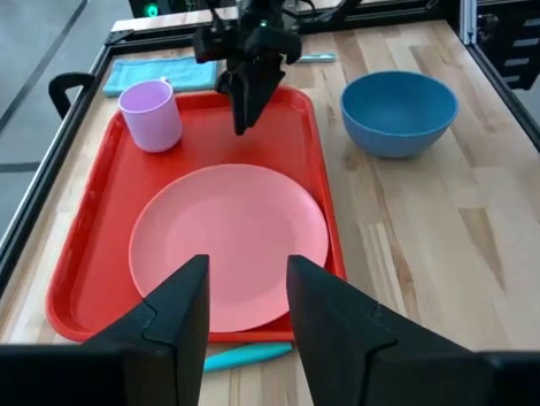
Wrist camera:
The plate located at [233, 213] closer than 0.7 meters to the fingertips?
Yep
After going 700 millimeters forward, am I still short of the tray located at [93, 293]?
Nope
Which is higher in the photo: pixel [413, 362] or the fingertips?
The fingertips
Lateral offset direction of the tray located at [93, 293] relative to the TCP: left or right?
Left
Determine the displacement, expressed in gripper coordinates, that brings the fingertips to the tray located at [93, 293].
Left by 0.168 meters, down by 0.201 meters and forward by 0.303 meters
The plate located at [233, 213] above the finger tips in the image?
Yep
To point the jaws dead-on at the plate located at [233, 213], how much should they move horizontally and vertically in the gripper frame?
Right by 0.008 meters and down by 0.122 meters
